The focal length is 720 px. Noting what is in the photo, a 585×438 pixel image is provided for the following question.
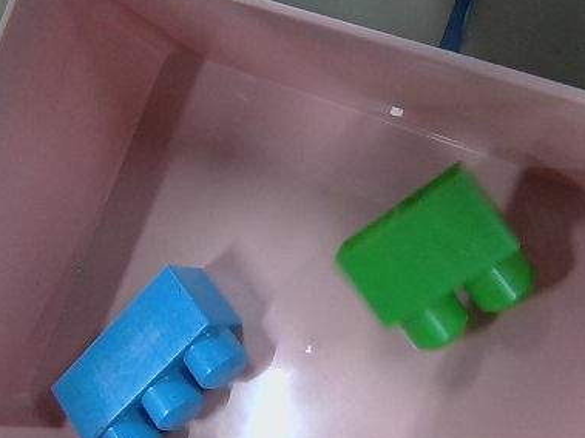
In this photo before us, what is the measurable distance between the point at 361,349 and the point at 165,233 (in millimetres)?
126

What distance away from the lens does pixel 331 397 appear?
0.336 meters

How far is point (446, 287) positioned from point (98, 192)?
0.209m

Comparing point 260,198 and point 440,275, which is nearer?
point 440,275

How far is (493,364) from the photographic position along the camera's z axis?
12.12 inches

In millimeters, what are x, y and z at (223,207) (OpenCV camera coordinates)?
(-36, -6, 375)

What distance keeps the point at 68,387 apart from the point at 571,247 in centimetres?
24.7

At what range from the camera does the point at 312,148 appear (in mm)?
359

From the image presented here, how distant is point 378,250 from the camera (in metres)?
0.302

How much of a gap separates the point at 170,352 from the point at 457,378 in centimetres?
13.1

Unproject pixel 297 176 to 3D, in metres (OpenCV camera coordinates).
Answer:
(0.002, -0.021, 0.360)

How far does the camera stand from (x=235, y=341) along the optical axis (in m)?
0.341

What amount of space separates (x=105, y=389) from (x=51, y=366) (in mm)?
73

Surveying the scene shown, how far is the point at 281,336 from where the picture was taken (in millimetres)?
351

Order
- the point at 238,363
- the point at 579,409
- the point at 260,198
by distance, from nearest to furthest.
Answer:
the point at 579,409, the point at 238,363, the point at 260,198

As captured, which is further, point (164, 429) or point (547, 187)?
point (164, 429)

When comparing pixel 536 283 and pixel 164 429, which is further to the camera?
pixel 164 429

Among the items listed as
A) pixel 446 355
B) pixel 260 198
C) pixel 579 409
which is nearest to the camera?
pixel 579 409

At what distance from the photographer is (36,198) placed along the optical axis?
1.204 feet

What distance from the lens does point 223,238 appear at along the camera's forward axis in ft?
1.223

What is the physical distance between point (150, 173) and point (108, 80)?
2.14 inches

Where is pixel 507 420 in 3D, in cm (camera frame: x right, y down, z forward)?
(9.0, 8.5, 30.2)

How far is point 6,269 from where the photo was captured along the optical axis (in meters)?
0.367
